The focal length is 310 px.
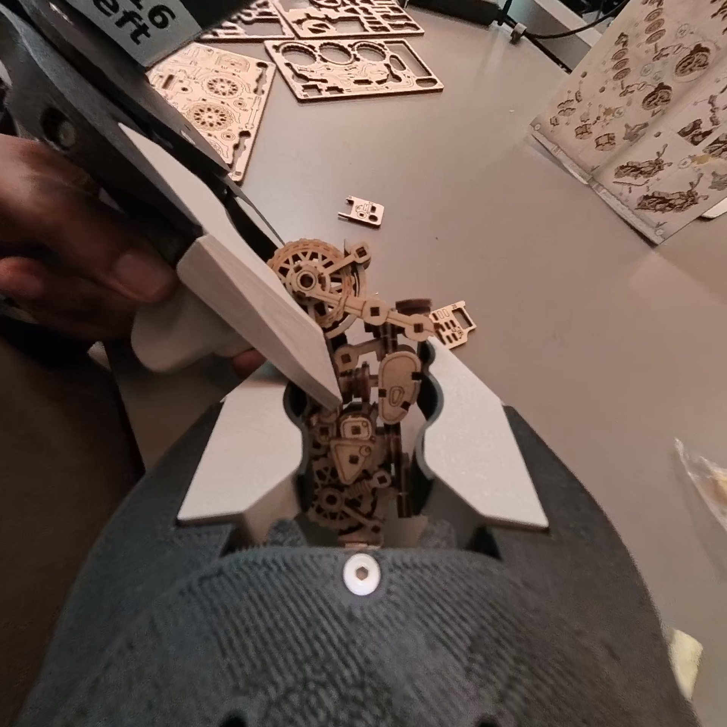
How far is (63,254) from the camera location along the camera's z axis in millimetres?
93

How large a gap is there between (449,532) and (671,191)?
0.38 m

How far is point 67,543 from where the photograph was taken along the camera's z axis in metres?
0.12

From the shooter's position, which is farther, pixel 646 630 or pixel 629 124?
pixel 629 124

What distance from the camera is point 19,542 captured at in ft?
0.36

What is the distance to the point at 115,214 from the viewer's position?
3.71 inches

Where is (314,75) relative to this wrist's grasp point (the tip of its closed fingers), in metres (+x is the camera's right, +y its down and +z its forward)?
(-0.046, -0.260, 0.138)

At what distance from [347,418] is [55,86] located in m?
0.12

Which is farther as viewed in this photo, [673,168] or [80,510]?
[673,168]

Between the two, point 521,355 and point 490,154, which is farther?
point 490,154

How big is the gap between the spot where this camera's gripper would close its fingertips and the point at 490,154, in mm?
268

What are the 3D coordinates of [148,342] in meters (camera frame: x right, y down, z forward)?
(-0.076, -0.007, 0.108)

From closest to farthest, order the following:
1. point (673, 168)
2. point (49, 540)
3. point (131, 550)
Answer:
point (131, 550) < point (49, 540) < point (673, 168)

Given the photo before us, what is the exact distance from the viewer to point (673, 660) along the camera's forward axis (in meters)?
0.14

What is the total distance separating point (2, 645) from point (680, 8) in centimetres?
54.1

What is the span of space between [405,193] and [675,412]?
25.6cm

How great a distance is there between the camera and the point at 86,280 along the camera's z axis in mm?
117

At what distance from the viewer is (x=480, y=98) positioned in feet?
1.11

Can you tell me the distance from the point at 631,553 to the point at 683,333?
18.5cm

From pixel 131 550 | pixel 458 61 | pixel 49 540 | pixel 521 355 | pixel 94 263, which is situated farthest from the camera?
pixel 458 61

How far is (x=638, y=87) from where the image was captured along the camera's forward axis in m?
0.27

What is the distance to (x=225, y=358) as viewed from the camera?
0.557 ft

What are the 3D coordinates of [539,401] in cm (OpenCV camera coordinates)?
(11.3, 2.4, 19.6)

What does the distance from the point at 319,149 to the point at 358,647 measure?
1.007 feet

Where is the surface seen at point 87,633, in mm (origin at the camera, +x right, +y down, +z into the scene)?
(-42, 41, 47)

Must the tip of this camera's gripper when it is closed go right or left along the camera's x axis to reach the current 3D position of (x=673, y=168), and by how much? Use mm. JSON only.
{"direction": "right", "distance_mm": 269}

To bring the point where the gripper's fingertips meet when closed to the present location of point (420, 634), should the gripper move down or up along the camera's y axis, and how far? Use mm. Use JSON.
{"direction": "down", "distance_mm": 53}
